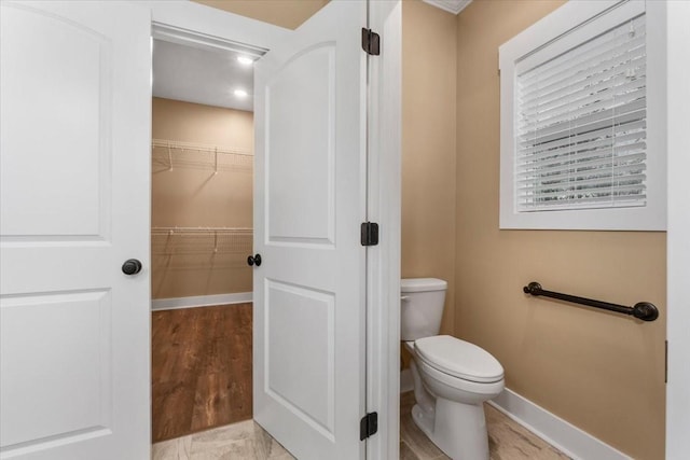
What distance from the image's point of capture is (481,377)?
138 centimetres

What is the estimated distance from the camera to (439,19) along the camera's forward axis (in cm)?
221

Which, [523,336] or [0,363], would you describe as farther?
[523,336]

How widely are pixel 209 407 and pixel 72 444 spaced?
72 centimetres

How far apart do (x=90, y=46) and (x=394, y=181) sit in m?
1.32

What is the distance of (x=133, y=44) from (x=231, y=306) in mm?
3449

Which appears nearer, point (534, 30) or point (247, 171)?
point (534, 30)

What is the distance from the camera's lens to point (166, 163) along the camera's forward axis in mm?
4000

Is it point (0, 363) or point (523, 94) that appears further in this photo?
point (523, 94)

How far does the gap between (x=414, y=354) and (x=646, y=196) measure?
123 centimetres

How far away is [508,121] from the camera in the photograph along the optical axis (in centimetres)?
187

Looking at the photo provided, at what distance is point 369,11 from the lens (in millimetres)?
1245

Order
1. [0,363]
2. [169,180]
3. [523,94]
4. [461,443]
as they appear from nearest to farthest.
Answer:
[0,363], [461,443], [523,94], [169,180]

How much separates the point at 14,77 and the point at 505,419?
2743mm

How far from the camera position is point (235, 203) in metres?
4.38

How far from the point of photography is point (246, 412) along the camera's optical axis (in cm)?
189

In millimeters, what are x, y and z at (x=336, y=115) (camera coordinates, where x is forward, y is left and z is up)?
(1310, 32, 459)

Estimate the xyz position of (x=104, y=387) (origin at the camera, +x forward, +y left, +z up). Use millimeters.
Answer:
(1338, 988, -646)

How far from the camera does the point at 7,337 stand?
1.21 meters

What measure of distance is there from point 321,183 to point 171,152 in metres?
3.41

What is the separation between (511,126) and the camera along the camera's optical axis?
186cm

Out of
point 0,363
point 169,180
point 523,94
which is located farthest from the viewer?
point 169,180

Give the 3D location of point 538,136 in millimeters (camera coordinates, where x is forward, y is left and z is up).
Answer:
(1746, -1036, 502)
